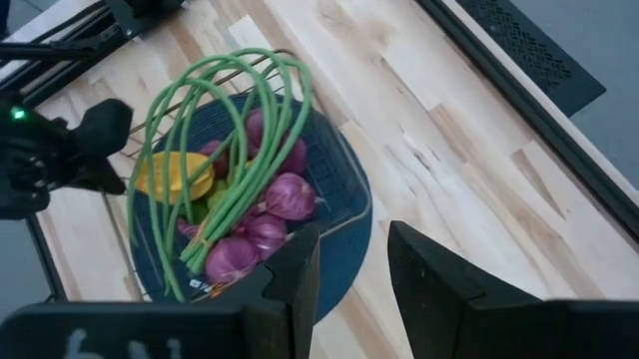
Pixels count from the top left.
**Where along the depth axis is point 481,75, counting from the camera? Tell me briefly.**
Close to 46.5cm.

**Point 517,232 is it farther from camera than point 306,335?**
Yes

**Guess how far point 584,118 is from the lens. Tell me briefly.**
Close to 118.0cm.

**How far off is point 22,72 from whoever took this picture? Tell me briefly.**
60.0cm, roughly.

**what is distance of point 286,280 to the camera
Tell me briefly.**
I'd estimate 6.7cm.

**quick q: point 80,231 under 100cm from the cam?**
Yes

**What's the as-the-crow-flies distance from point 22,72 to point 80,231? Tell me briefly.**
Roughly 33.4cm.

